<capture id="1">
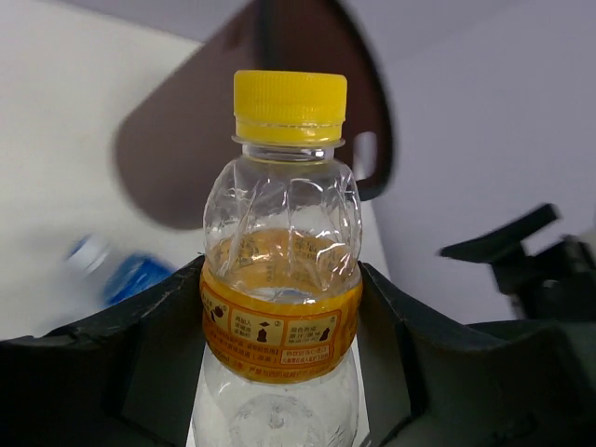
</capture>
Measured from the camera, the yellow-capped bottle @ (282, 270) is 0.100 m away.
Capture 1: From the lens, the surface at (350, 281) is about 0.109 m away.
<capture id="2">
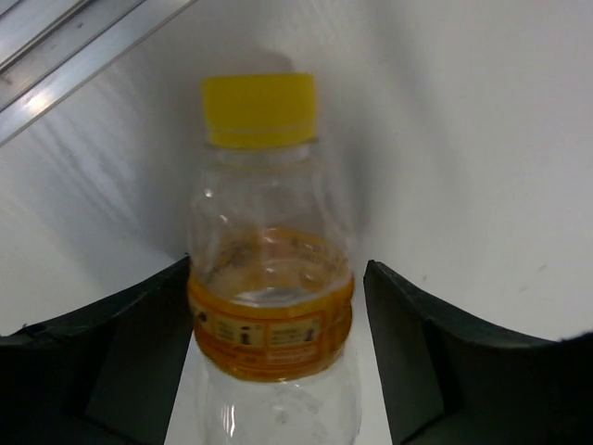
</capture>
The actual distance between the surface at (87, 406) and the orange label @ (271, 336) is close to 0.050 m.
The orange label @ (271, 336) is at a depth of 0.107 m.
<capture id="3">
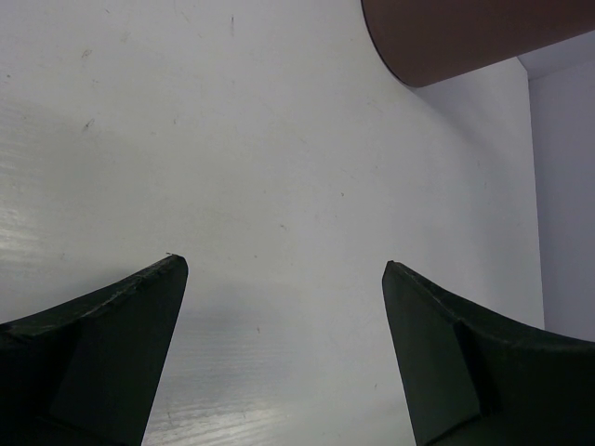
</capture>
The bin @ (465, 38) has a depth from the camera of 0.341 m.
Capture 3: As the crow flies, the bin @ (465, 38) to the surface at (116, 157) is 0.325 m.
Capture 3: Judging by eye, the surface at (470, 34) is 0.336 m from the camera.
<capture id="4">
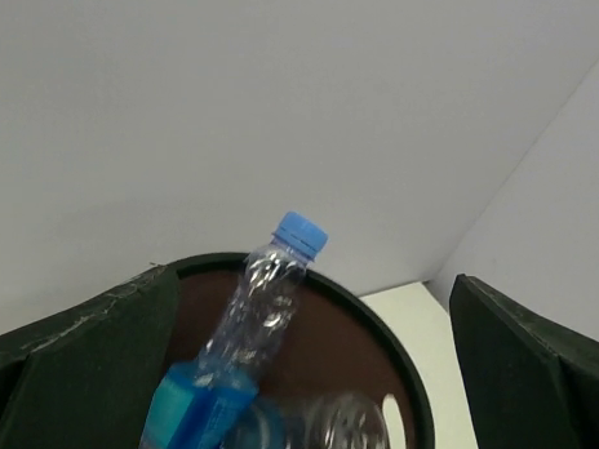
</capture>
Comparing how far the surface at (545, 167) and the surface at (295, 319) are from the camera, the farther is the surface at (545, 167).
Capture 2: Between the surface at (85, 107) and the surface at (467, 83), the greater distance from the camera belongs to the surface at (467, 83).
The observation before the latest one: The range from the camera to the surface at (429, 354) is 0.096 m.
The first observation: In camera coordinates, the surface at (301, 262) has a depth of 0.102 m.
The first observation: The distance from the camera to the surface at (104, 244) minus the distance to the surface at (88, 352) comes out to 0.305 m.
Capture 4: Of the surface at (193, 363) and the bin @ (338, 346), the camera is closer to the surface at (193, 363).
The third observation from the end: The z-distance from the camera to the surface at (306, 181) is 0.137 m.
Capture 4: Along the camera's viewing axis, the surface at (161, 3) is 0.301 m out.
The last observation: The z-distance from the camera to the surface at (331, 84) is 0.418 m.
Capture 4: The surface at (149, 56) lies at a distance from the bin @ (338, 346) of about 0.228 m.
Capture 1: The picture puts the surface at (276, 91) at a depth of 0.094 m.
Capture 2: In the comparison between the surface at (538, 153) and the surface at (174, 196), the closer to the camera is the surface at (174, 196).
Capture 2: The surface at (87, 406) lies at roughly 0.070 m from the camera.
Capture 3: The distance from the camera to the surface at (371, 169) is 0.362 m.
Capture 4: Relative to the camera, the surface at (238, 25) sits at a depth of 0.337 m.
